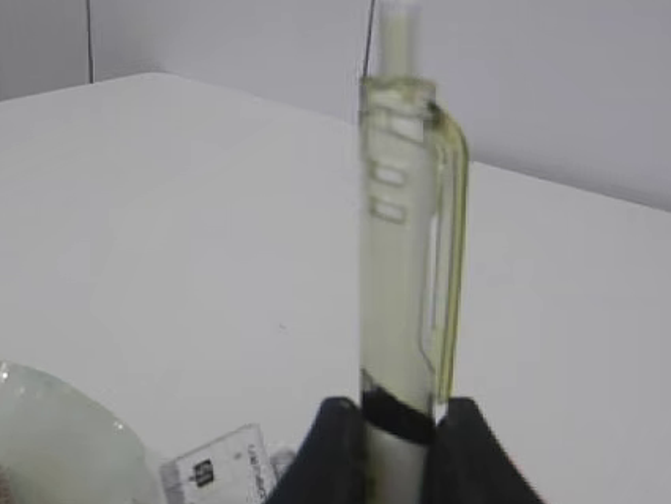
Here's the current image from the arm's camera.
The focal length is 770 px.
| the point at <333, 326> camera distance | 488 mm |
| farthest of the point at <201, 356> and the point at <21, 32> | the point at <21, 32> |
| d(the point at <21, 32>, the point at <327, 324>) | 846 mm |
